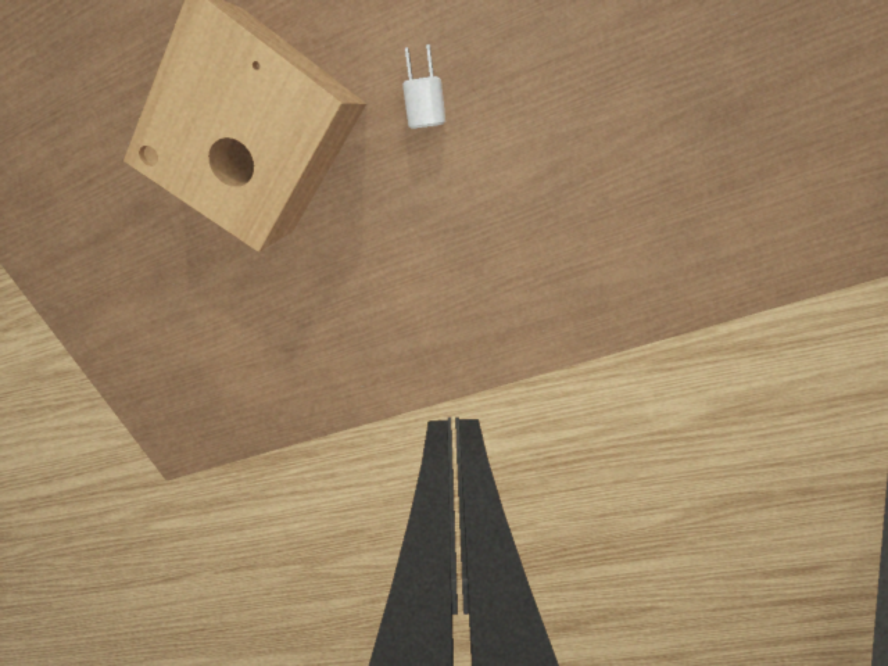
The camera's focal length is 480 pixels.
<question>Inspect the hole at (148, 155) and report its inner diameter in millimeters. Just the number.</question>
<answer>11</answer>
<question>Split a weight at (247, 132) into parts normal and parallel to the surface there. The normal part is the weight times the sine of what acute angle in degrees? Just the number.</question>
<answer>90</answer>
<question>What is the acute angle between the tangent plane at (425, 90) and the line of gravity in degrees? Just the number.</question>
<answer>88</answer>
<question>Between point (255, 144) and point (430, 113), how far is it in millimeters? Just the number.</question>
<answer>102</answer>
